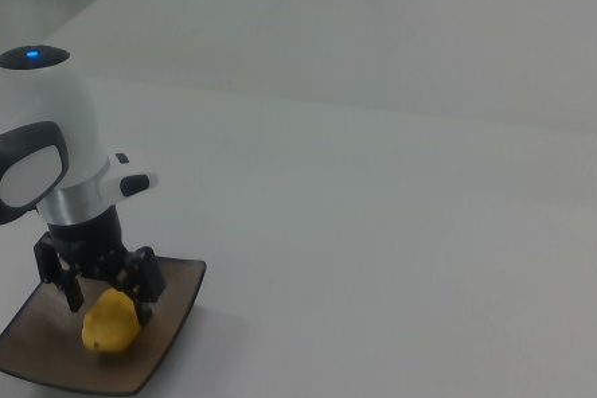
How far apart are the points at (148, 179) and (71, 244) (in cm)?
10.4
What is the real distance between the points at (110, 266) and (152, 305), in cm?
7.5
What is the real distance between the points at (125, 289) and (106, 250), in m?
0.06
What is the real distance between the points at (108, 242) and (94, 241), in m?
0.02
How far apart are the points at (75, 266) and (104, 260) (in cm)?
3.6
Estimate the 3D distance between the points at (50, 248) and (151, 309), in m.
0.13
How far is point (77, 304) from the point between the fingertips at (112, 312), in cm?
4.5
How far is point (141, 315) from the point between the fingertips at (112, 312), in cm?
5.3
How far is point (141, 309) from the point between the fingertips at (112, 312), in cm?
5.5
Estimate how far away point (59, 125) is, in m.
0.76
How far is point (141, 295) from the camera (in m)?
0.90
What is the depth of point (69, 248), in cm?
85.3
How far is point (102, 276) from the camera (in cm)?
89.0
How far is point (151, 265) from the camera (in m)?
0.88
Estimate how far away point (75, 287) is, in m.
0.96
